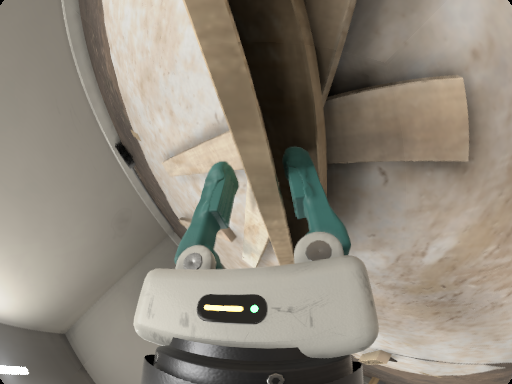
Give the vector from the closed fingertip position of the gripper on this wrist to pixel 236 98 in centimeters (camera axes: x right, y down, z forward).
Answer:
(-1.0, -2.3, -5.2)

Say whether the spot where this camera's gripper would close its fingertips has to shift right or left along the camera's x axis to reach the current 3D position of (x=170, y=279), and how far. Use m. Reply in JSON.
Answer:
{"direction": "left", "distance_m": 0.029}

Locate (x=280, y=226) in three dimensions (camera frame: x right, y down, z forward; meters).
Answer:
(0.017, 0.023, 0.127)

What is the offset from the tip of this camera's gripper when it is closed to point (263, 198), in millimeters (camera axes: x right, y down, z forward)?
(2, 18, -14)

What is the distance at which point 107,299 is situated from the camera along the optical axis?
1787mm

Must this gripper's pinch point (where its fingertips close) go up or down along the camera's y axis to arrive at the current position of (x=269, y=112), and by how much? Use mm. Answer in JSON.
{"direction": "up", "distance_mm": 38}

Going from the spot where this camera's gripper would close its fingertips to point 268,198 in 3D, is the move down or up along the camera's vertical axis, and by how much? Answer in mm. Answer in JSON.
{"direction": "down", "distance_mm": 18}

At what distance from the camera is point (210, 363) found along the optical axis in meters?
0.027

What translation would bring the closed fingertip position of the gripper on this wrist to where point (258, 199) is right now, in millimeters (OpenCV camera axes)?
(-1, 19, -14)

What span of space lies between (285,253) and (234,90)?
12.9cm

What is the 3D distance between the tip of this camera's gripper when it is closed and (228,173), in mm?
21

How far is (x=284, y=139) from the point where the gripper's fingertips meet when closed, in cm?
2.8

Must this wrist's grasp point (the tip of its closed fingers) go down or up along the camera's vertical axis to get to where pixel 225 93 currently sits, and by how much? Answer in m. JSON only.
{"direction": "up", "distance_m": 0.025}

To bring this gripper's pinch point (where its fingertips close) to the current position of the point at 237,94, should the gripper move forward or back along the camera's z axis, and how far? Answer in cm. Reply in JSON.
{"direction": "back", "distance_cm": 5.3}

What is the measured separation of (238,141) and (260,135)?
0.010 metres

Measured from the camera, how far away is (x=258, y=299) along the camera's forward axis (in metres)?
0.042

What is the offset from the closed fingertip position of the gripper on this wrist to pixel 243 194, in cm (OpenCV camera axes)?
(-2.4, 1.9, 20.7)

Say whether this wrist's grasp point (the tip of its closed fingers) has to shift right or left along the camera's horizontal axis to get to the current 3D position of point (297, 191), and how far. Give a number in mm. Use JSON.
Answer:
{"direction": "right", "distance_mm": 17}

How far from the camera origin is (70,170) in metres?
0.922
